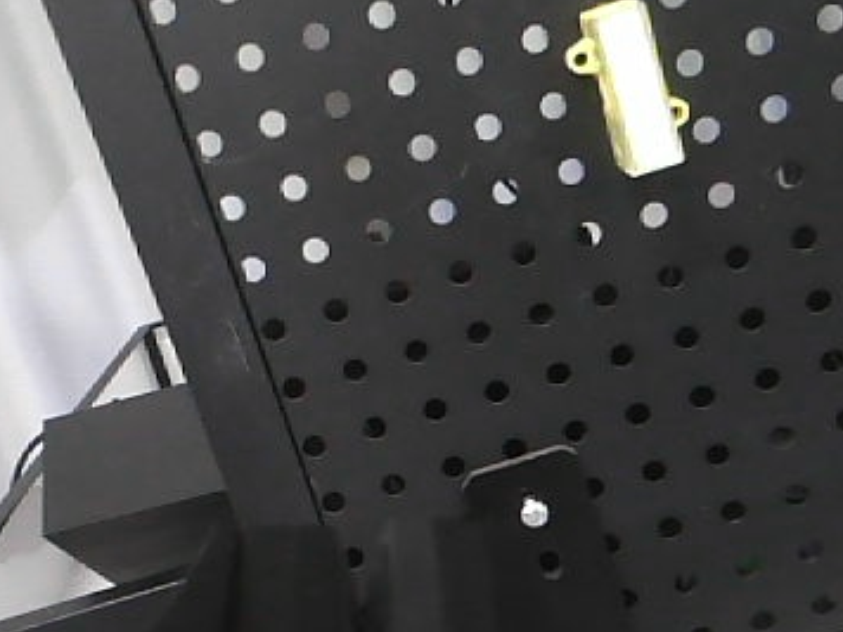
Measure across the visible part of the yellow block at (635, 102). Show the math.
Actual size ~ 3.9 cm
Opposite edges: (595, 5), (663, 169)
Size in pixels = sqrt((663 - 595)**2 + (169 - 5)**2) = 178 px
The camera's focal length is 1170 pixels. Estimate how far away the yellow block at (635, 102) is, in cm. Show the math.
Depth = focal length * actual size / size in pixels = 1170 * 3.9 / 178 = 25.6 cm
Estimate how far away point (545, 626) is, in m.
0.094
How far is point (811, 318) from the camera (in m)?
0.280
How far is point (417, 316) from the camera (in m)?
0.282
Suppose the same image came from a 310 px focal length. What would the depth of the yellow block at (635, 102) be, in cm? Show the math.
Depth = focal length * actual size / size in pixels = 310 * 3.9 / 178 = 6.8 cm
